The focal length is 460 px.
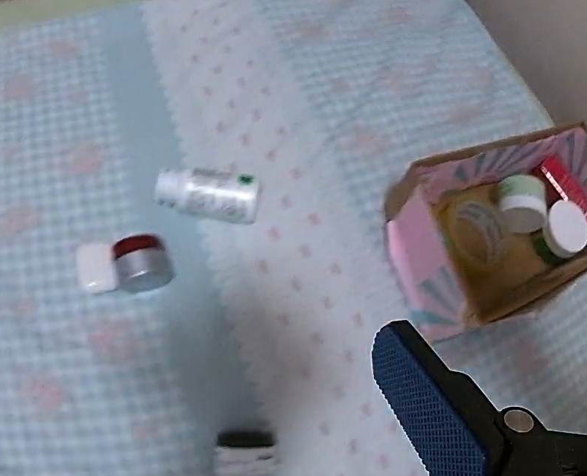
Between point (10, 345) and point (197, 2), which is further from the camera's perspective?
point (197, 2)

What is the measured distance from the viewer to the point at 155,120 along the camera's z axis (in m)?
0.557

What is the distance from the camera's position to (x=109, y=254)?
466 mm

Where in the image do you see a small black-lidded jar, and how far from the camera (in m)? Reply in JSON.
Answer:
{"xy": [245, 452], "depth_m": 0.378}

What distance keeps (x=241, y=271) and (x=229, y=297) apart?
3.3 cm

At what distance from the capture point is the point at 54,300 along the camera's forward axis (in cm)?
43.5

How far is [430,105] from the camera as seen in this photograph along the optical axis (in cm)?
64.6

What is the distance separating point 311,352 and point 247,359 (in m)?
0.067

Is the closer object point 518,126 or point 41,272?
point 41,272

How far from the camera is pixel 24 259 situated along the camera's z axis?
17.54 inches

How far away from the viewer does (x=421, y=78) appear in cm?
66.9

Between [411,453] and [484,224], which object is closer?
[411,453]

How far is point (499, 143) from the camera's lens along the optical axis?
0.498 meters

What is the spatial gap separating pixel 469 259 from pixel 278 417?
29.1 cm

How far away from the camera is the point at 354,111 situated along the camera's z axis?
0.617 metres

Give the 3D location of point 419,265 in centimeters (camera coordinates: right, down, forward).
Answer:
(14.0, 3.1, 49.0)

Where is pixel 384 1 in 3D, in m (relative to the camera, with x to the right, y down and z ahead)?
(0.185, -0.416, 0.741)

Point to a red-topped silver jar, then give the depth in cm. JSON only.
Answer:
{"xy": [141, 264], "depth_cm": 43.7}

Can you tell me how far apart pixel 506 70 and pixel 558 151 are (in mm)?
231

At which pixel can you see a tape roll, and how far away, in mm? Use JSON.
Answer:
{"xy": [476, 224], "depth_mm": 552}

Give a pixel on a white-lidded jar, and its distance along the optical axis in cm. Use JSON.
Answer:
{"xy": [568, 229], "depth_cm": 51.5}

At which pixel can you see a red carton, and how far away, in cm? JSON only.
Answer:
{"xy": [568, 182], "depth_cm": 56.0}

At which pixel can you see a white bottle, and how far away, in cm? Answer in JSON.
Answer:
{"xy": [208, 194], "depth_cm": 48.4}
